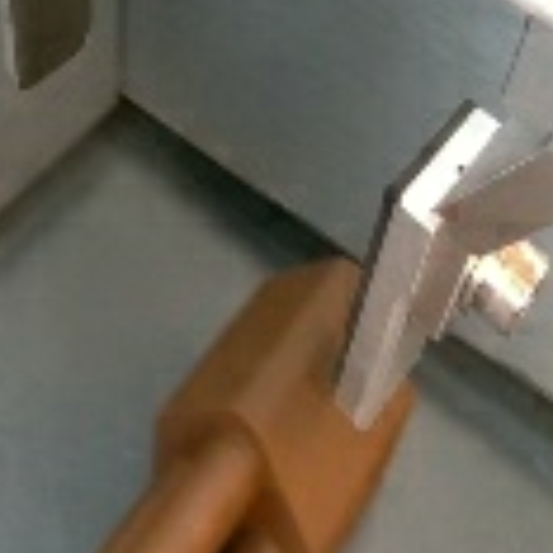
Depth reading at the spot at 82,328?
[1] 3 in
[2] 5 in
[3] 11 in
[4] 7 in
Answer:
[4]
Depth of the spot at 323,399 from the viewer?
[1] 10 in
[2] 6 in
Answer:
[2]
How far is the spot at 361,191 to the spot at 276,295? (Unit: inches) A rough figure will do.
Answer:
2 in.
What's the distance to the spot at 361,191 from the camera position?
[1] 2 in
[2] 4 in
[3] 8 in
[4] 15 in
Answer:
[3]
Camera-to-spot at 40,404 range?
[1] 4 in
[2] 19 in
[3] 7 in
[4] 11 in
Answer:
[3]
